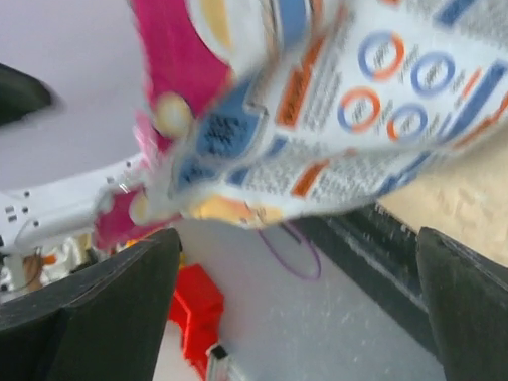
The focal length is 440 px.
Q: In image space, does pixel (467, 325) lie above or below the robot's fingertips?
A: Pixel (467, 325) appears below the robot's fingertips in the image.
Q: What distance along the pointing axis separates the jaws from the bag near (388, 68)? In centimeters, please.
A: Around 11.7 centimetres to go.
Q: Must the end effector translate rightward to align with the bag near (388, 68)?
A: Yes.
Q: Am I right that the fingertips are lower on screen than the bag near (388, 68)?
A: Yes.
